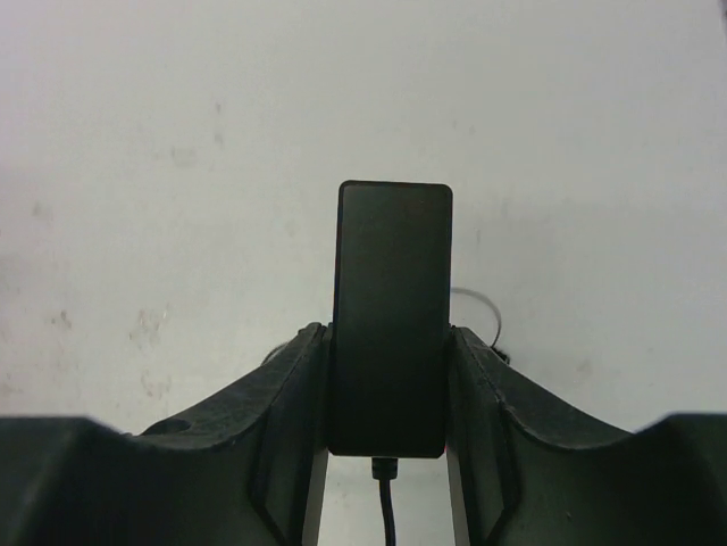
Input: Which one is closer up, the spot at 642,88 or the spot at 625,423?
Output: the spot at 625,423
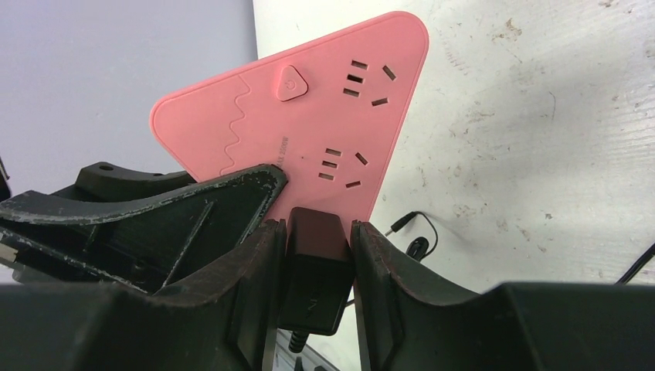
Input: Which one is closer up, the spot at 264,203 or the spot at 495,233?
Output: the spot at 264,203
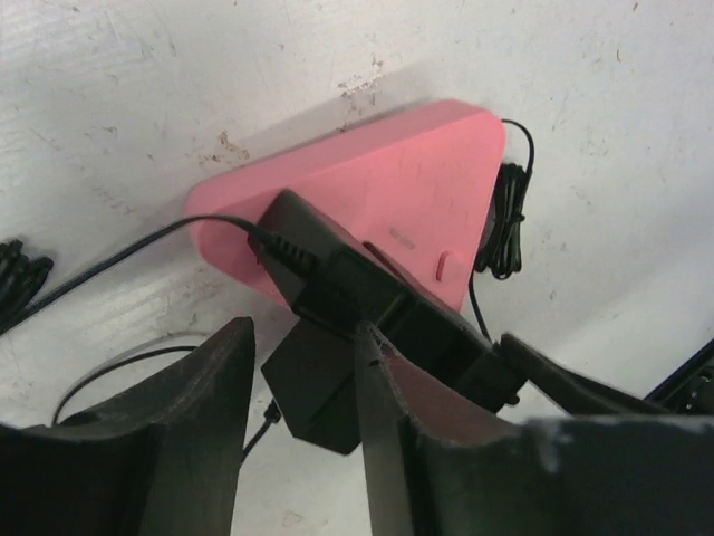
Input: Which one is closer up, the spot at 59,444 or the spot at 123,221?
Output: the spot at 59,444
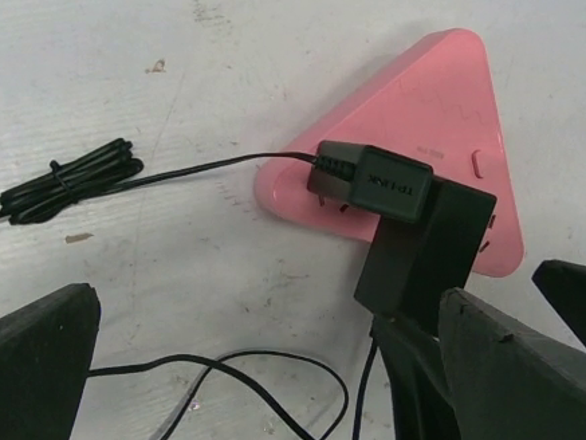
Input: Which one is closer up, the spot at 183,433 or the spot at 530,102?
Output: the spot at 183,433
